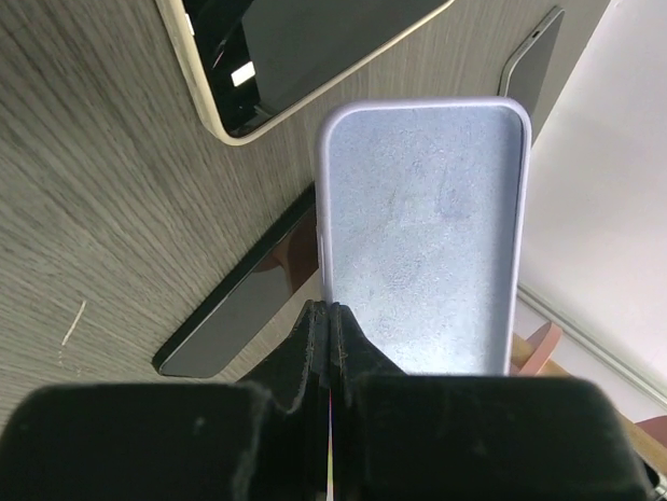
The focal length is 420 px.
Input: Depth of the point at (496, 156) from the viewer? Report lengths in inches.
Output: 5.7 inches
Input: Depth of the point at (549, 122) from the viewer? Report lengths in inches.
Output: 26.7 inches
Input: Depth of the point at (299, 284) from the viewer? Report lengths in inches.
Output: 11.8 inches
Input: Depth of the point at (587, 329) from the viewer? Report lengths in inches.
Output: 38.0 inches
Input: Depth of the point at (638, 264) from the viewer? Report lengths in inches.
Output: 29.1 inches
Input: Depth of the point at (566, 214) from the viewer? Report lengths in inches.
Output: 30.9 inches
